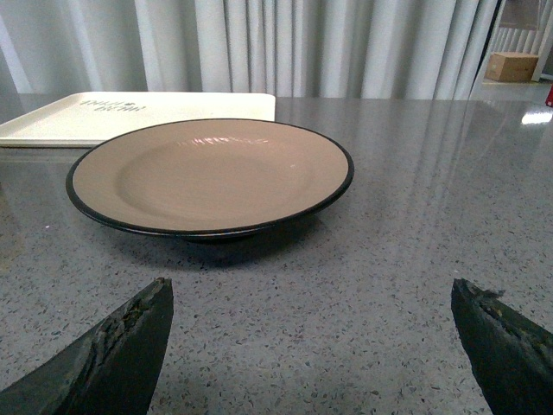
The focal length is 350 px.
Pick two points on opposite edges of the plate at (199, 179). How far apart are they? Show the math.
Physical size ≈ 20.6 cm
Edge pixels: (66, 187), (353, 170)
Size in the image = √((353 - 66)² + (187 - 170)²) = 288 px
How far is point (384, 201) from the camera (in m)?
0.32
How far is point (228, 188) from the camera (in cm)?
30.2
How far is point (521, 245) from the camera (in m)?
0.27
